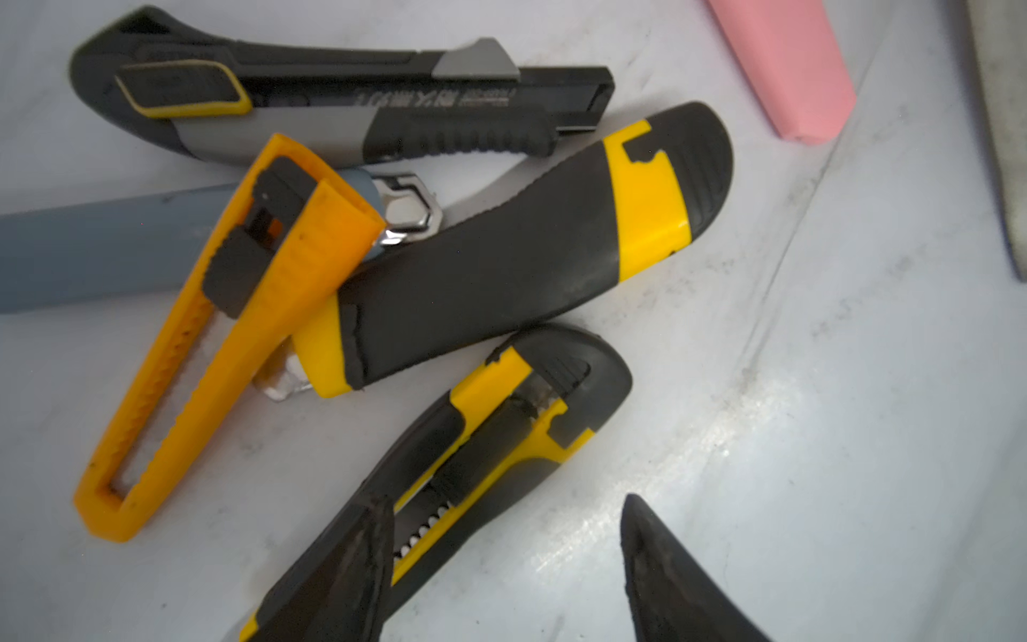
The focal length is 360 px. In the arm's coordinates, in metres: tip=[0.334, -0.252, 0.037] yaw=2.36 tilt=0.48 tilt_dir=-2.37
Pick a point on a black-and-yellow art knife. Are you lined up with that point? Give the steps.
Black-and-yellow art knife: at (501, 438)
Where the gripper would land: (508, 492)
Offset right in the picture ≈ -0.003 m
Offset up in the picture ≈ 0.016 m
Picture right, in the arm's axes = (cos(yaw), sin(yaw)) = (cos(2.36), sin(2.36)) = (-0.710, 0.704)
Picture up, in the arm's axes = (-sin(yaw), cos(yaw)) = (-0.704, -0.710)
Move = offset right * picture right + offset up * picture up = -0.003 * (-0.710, 0.704) + 0.016 * (-0.704, -0.710) = (-0.009, -0.013) m
Goal = tip + move = (0.334, -0.252) + (-0.009, -0.013) = (0.325, -0.265) m
Length of the move = sqrt((-0.009)^2 + (-0.013)^2) = 0.016 m
Lined up (within 0.02 m)? 0.016 < 0.02, so yes
